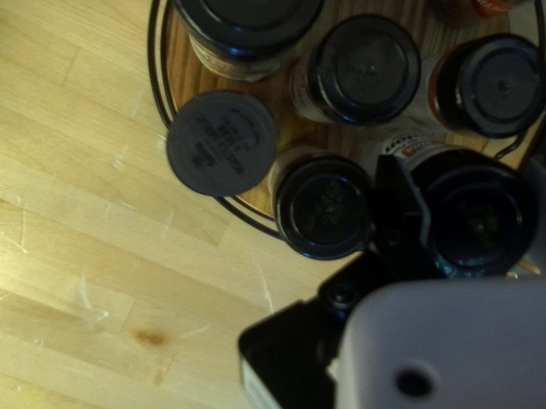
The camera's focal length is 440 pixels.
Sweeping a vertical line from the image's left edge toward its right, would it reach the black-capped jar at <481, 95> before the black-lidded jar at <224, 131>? no
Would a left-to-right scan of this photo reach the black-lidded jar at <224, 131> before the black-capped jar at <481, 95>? yes
